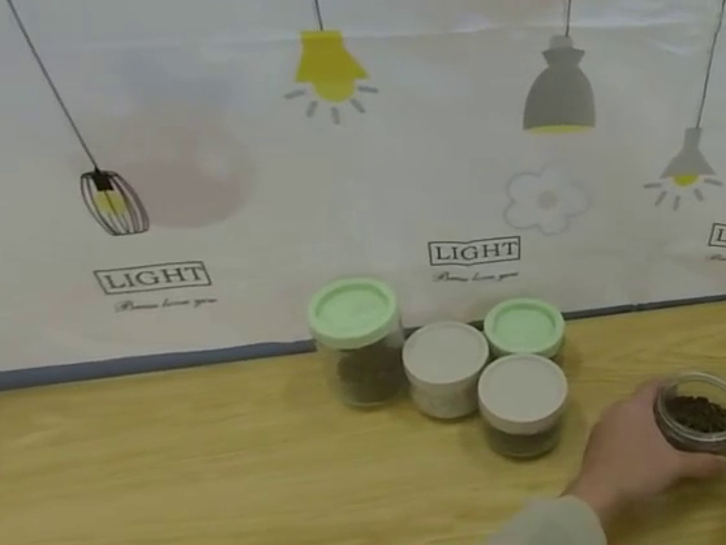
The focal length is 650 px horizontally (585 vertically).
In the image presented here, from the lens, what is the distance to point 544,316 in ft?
2.029

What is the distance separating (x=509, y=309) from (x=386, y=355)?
126mm

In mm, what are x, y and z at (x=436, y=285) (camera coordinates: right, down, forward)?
(73, 15, 668)

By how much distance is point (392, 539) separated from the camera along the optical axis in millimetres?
559

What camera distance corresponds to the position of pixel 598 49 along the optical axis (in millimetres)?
501

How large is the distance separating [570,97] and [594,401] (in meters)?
0.318

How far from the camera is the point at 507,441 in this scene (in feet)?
1.944

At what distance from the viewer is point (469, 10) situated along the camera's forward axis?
48.6 cm

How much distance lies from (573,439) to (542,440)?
0.030m

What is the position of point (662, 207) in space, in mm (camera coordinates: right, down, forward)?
(290, -71, 598)

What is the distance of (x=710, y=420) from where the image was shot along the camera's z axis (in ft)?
1.732

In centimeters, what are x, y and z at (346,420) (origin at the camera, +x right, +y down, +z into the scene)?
(-1.3, 15.6, 65.2)

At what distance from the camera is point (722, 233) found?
60.7 centimetres

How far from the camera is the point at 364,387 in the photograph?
64.8 cm

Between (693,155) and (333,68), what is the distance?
33.1 centimetres

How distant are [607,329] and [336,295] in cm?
30.0

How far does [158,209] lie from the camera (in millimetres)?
617
